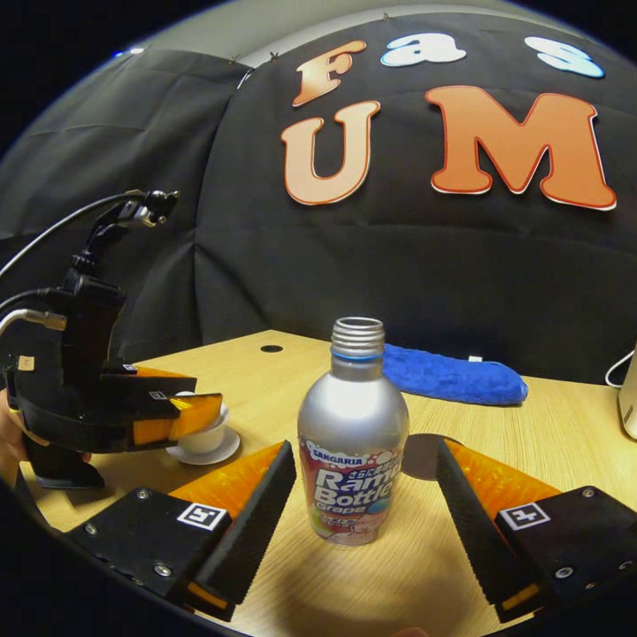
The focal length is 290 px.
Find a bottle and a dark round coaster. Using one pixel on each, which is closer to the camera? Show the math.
Bottle: pixel (351, 412), depth: about 13.1 cm
Dark round coaster: pixel (418, 461), depth: about 28.8 cm
Compare the depths: 13.1 < 28.8
Closer: bottle
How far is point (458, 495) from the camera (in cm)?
10.2
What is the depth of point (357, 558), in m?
0.161
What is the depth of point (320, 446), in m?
0.134
